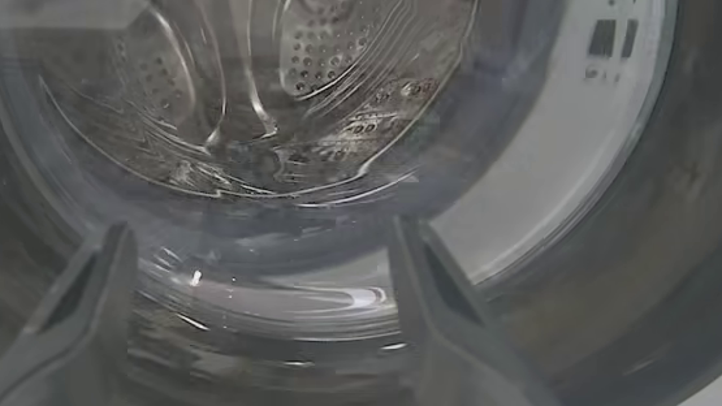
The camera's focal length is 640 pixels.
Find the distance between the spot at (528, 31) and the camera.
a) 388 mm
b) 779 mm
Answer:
a) 388 mm
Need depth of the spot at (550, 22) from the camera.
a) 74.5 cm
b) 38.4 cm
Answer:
b) 38.4 cm
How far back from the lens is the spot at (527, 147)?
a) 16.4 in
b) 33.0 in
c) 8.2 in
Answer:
a) 16.4 in
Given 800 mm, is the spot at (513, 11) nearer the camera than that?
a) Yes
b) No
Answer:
a) Yes
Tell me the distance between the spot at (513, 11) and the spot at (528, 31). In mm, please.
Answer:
15 mm
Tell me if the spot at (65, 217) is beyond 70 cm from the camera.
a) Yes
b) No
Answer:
b) No
